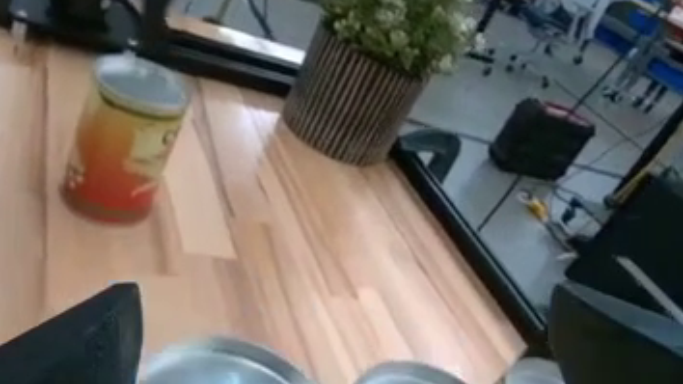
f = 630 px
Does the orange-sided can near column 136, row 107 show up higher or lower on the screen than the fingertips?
In the frame, the orange-sided can near column 136, row 107 appears higher than the fingertips.

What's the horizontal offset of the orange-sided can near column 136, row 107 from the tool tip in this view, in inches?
Best guess: 4.4in left.

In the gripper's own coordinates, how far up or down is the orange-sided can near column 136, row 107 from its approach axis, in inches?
It's 1.1in down in the gripper's frame.

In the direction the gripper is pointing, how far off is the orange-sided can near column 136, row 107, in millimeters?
290mm in the pointing direction.

